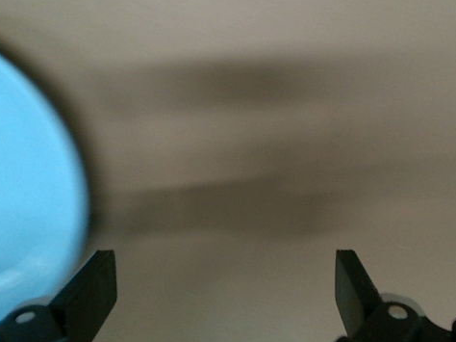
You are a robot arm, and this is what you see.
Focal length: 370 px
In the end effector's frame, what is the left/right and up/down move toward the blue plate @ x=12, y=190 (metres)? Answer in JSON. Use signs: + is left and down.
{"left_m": 0.131, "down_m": -0.014}

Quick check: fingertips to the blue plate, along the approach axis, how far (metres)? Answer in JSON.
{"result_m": 0.057}

